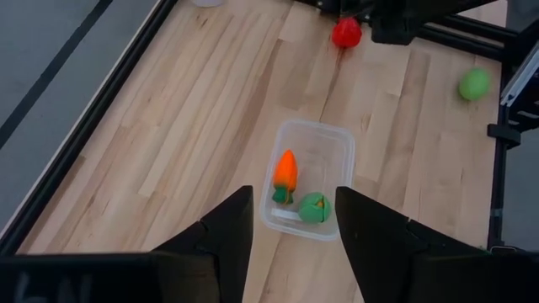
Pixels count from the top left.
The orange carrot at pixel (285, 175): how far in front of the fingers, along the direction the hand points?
Looks like 30.8 cm.
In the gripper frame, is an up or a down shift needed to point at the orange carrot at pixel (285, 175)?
The gripper should go down.
